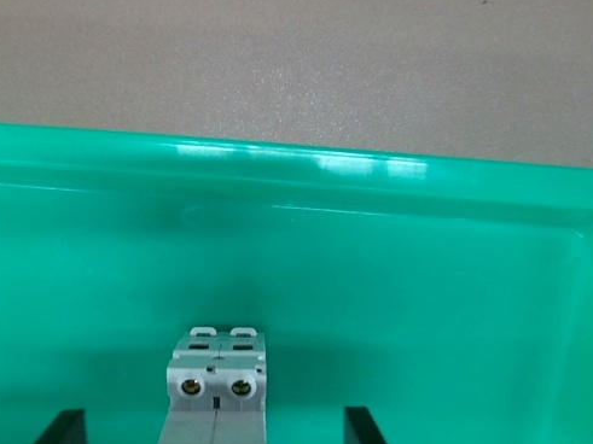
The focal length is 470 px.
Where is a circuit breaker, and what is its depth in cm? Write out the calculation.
Pixel: (215, 433)
Edges: (162, 431), (265, 431)
Apparent size = 265 − 162 = 103 px
Actual size ≈ 3.4 cm
Distance from the camera = focal length × actual size / apparent size = 470 × 3.4 / 103 = 15.5 cm
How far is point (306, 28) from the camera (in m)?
0.181
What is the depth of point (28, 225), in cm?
19.9
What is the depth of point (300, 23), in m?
0.181
